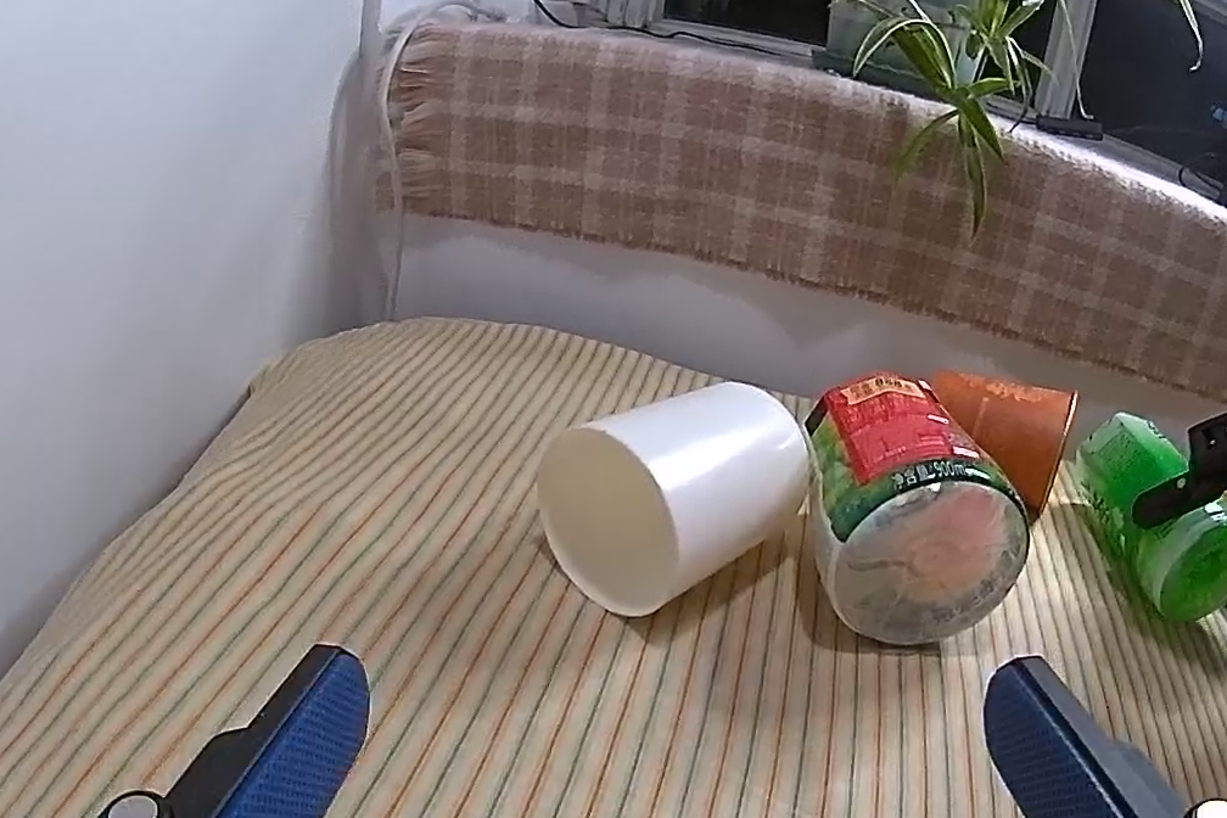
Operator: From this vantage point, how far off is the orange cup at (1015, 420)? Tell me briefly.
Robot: 374 millimetres from the camera.
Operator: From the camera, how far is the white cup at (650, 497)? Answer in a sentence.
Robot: The camera is 254 millimetres from the white cup at (650, 497).
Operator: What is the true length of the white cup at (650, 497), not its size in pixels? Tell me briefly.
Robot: 114 millimetres or so.
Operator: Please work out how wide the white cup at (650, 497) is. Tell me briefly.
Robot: Around 67 millimetres, I'd say.
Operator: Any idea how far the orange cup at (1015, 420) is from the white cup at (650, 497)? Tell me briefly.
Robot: Just about 229 millimetres.
